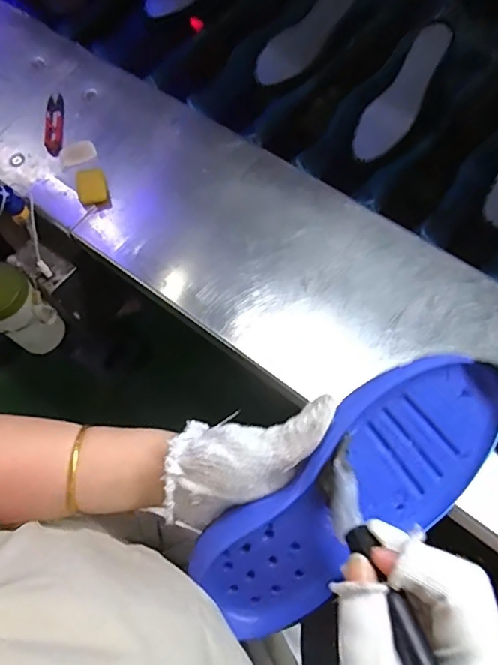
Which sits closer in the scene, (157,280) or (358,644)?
(358,644)

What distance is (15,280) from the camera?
2.180 feet

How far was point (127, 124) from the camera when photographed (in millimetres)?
712

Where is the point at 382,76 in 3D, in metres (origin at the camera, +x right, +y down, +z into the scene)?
(0.188, -0.362, 0.739)

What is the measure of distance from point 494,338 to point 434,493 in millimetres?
279

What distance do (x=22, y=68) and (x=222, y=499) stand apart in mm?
730

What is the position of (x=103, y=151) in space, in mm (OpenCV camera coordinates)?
(-195, -242, 699)

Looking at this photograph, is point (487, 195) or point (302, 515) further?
point (487, 195)

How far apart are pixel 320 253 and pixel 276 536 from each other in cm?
35.5

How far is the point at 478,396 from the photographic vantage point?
312 millimetres

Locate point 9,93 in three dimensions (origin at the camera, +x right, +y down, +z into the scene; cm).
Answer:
(-34.4, -34.2, 74.9)

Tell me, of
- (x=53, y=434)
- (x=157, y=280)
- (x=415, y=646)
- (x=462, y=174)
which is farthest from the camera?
(x=462, y=174)

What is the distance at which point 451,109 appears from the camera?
0.734 meters

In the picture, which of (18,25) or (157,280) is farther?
(18,25)

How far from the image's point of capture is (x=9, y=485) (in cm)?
33.2

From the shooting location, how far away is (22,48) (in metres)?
0.776

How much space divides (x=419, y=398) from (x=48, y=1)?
0.920 meters

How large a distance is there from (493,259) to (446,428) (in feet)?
1.325

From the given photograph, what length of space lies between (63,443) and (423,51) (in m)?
0.674

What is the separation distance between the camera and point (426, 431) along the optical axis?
0.323 metres

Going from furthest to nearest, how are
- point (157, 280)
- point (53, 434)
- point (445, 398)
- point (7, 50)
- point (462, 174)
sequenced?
point (7, 50)
point (462, 174)
point (157, 280)
point (53, 434)
point (445, 398)

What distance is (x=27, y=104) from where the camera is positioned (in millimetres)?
726

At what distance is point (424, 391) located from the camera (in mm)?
313
